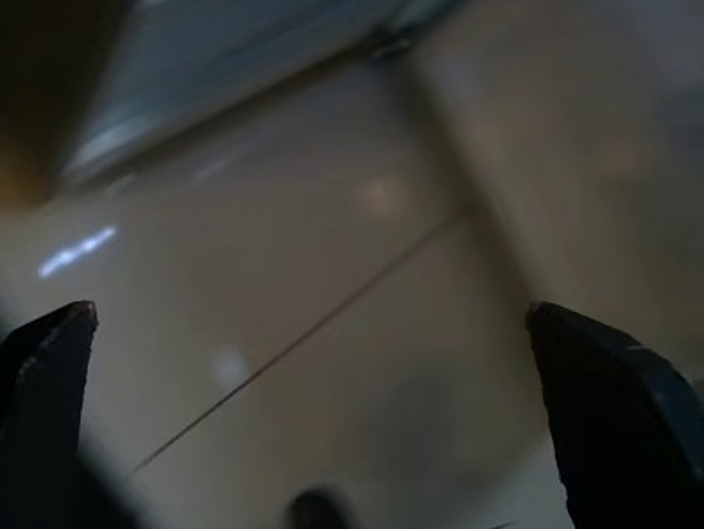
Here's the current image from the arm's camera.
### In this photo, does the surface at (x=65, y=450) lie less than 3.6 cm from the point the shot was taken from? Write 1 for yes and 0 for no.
0

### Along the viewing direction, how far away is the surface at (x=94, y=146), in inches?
about 24.1 in

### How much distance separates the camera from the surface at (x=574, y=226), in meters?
about 0.893 m

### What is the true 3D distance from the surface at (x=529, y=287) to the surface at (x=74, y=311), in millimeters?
about 814 mm

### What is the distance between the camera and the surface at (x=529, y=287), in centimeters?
about 87.6 cm

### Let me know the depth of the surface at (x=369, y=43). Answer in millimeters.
about 861 mm

